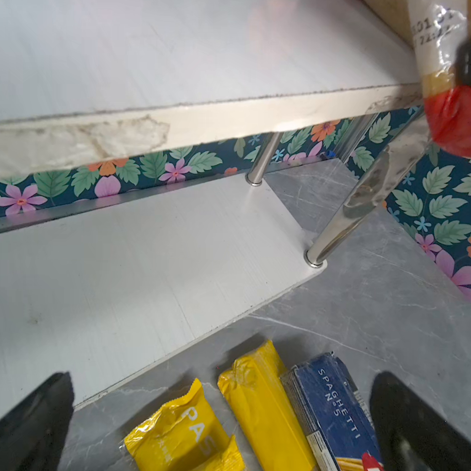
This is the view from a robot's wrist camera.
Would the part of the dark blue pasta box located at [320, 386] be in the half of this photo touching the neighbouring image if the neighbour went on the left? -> no
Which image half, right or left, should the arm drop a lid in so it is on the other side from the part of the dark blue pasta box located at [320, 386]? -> left
